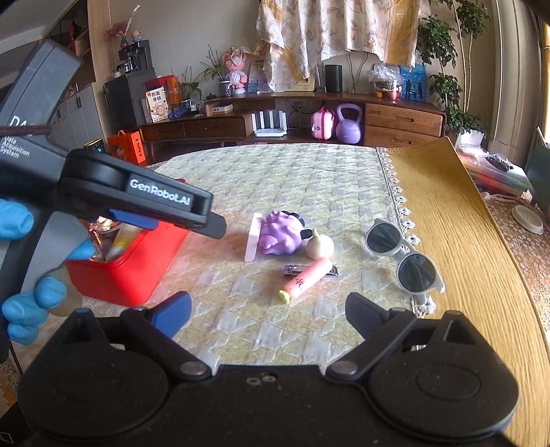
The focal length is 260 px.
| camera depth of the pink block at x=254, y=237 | 26.9 centimetres |
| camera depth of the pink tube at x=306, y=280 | 23.9 centimetres |
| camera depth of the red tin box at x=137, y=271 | 23.7 centimetres |
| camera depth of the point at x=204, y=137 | 192.1 centimetres |
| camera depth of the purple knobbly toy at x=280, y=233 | 26.8 centimetres |
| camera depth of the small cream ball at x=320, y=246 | 26.9 centimetres |
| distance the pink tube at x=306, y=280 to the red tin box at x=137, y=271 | 17.1 centimetres |
